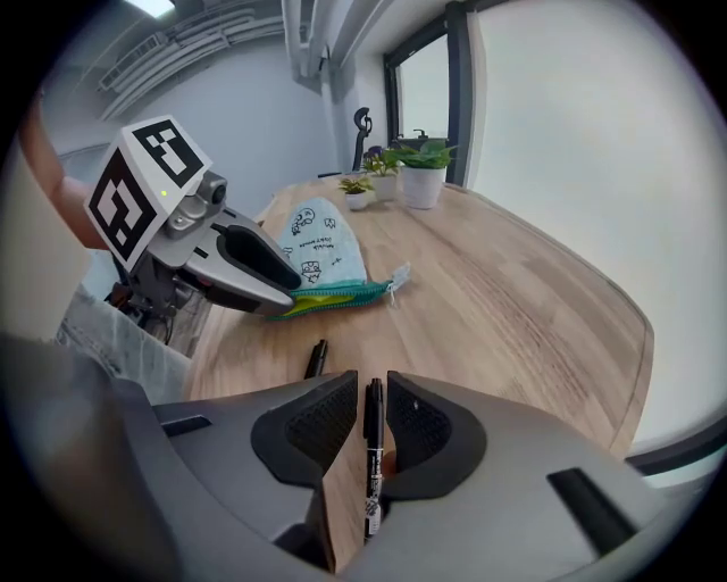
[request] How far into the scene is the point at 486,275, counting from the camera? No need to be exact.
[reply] Around 209 millimeters
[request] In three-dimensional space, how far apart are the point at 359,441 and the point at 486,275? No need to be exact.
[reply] Around 238 millimeters
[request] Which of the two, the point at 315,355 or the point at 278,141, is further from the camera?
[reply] The point at 278,141
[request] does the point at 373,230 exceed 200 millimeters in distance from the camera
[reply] Yes
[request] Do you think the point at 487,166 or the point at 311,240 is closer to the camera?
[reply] The point at 311,240
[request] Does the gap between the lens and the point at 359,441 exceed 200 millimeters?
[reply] No
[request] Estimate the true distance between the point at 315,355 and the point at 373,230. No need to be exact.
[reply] Around 257 millimeters
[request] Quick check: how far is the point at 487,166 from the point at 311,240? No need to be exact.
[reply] Around 1040 millimeters
